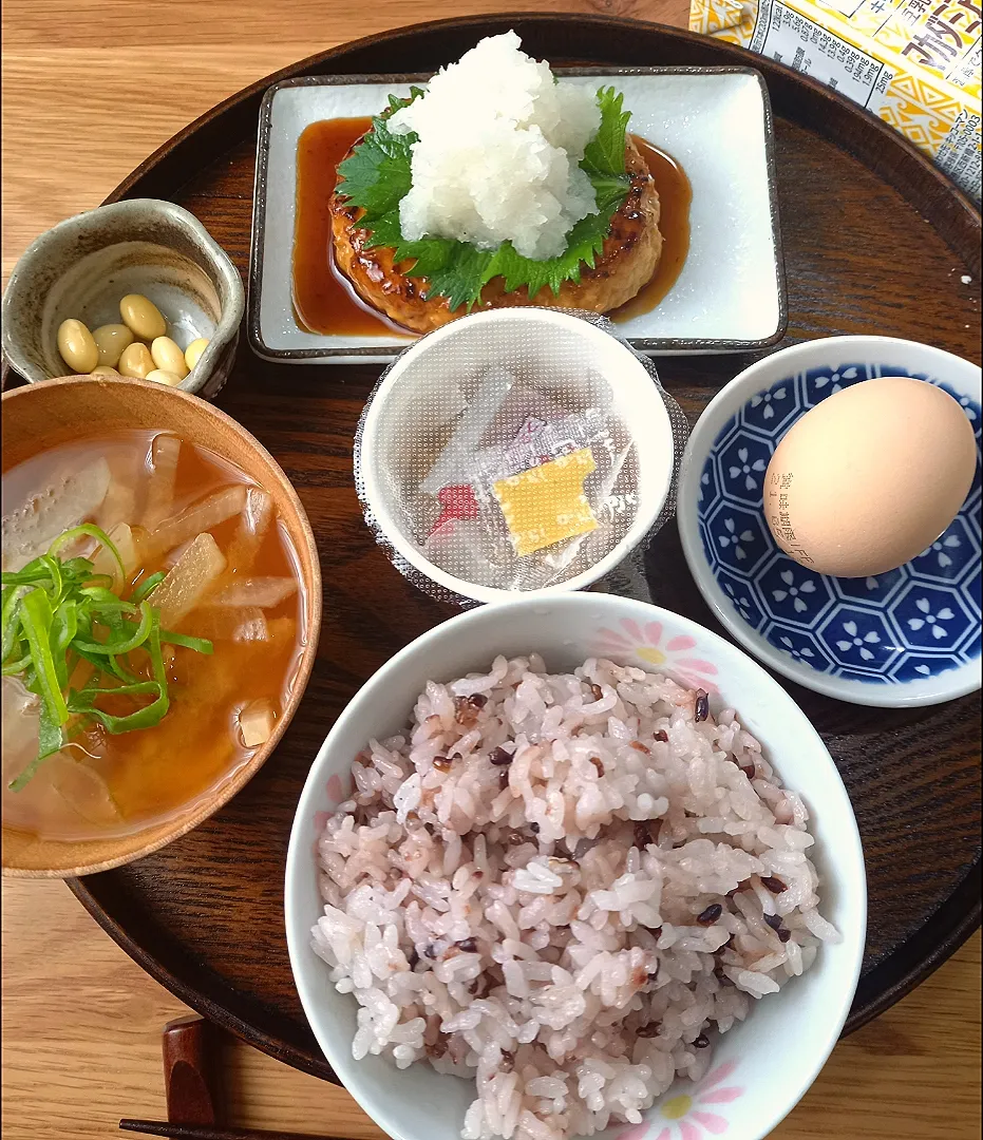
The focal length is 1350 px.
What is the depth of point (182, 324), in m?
0.387
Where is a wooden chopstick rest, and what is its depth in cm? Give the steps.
Location: (189, 1072)
Edge pixels: (185, 1017), (194, 1124)
Size in pixels = sqrt((194 - 185)**2 + (1124 - 1017)**2) = 107 px
Actual size ~ 2.8 cm
Distance from the camera = focal length * actual size / size in pixels = 1350 * 2.8 / 107 = 35.3 cm
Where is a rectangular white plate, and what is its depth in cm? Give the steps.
Location: (664, 117)
Edge pixels: (253, 213), (773, 204)
Size in pixels = sqrt((773 - 253)**2 + (213 - 204)**2) = 520 px
Actual size ~ 15.3 cm
Distance from the camera = focal length * actual size / size in pixels = 1350 * 15.3 / 520 = 39.7 cm
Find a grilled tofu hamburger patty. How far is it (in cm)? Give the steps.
Location: (586, 295)
Edge pixels: (350, 281), (661, 246)
Size in pixels = sqrt((661 - 350)**2 + (281 - 246)**2) = 313 px
Actual size ~ 9.0 cm
Distance from the camera = focal length * actual size / size in pixels = 1350 * 9.0 / 313 = 38.8 cm
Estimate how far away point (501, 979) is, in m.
0.301
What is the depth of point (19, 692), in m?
0.310
